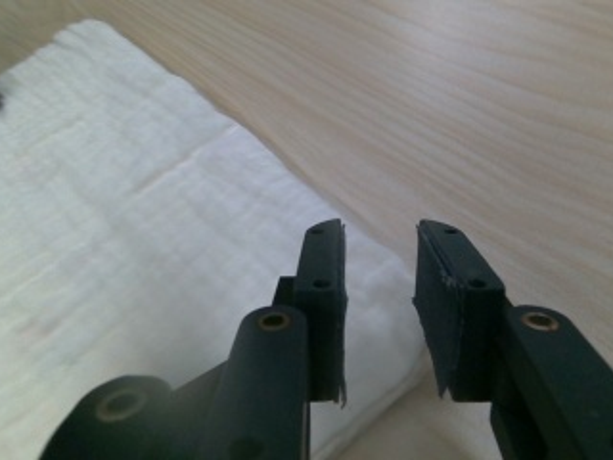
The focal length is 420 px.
Question: distance camera the surface at (518, 257)
Answer: Its depth is about 0.134 m.

Question: Please compute the straight-line distance between the surface at (543, 303) and the surface at (194, 144).
Answer: They're about 0.160 m apart.

Question: Of the surface at (504, 313) and the surface at (152, 209), which has the smaller depth?
Answer: It looks like the surface at (504, 313) is nearer.

Question: Camera distance of the surface at (194, 144)?
Answer: Approximately 0.200 m.

Question: Distance of the surface at (397, 278) from the lens?
Answer: Maybe 0.128 m.

Question: So how far away from us is the surface at (543, 303) in this picture?
Answer: Around 0.124 m.

Question: How far off is the surface at (87, 286) from whoever took this picture?
Answer: About 0.168 m.

Question: How much is the distance from the surface at (504, 313) to the surface at (397, 278)?
Answer: The distance is about 0.063 m.

